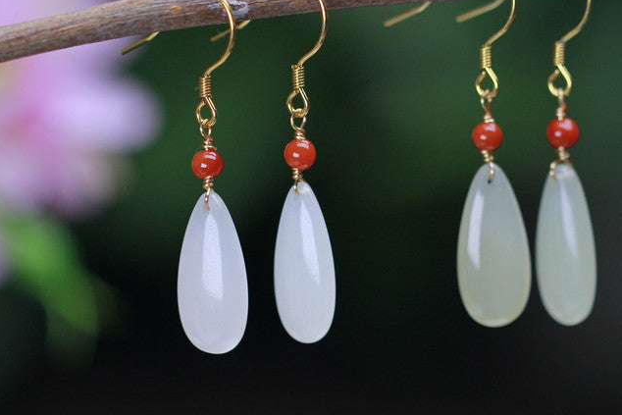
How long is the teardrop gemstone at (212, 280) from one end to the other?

around 18 mm

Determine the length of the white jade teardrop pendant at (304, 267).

around 19 mm

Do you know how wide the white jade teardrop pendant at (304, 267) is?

around 7 mm

